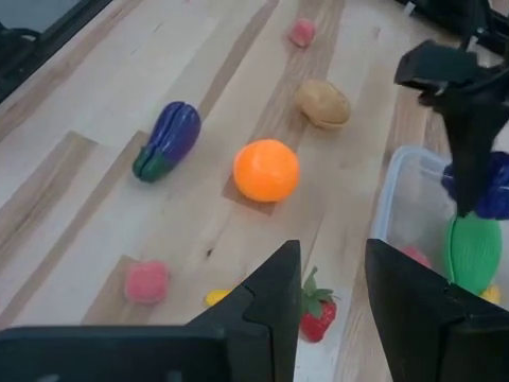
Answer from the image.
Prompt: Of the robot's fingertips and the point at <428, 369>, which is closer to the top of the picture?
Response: The robot's fingertips.

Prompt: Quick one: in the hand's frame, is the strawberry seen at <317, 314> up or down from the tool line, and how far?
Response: 111 millimeters down.

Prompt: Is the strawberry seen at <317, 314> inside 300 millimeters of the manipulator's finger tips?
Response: Yes.

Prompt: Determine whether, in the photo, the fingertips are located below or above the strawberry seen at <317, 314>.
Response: Above.

